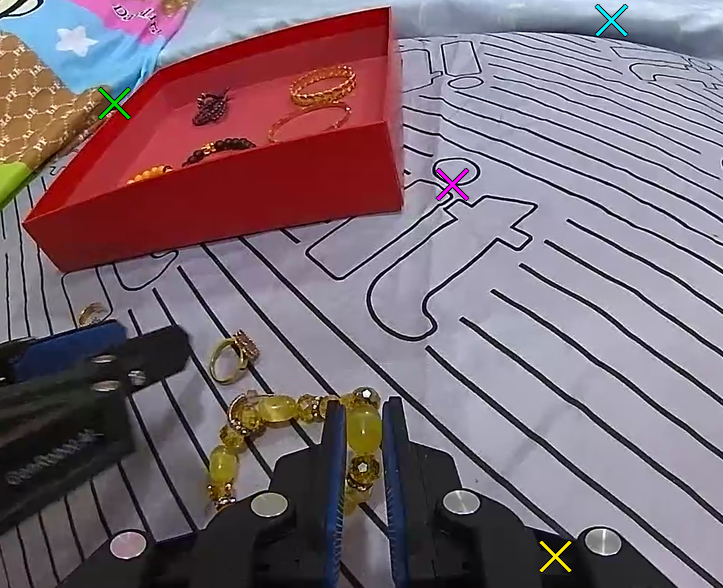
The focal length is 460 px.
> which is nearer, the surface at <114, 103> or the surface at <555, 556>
The surface at <555, 556>
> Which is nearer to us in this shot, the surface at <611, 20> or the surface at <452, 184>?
The surface at <452, 184>
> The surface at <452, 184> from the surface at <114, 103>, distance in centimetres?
47 centimeters
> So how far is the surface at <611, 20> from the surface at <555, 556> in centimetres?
45 centimeters
